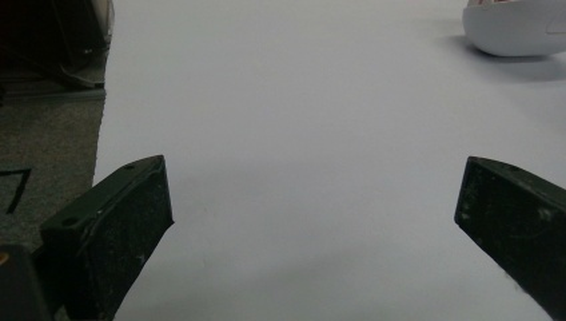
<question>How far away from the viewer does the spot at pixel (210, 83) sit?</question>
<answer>22.3 centimeters.</answer>
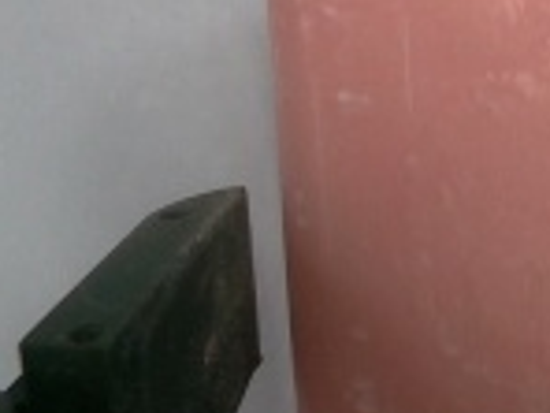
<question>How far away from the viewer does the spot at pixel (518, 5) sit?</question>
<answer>8.8 centimeters.</answer>
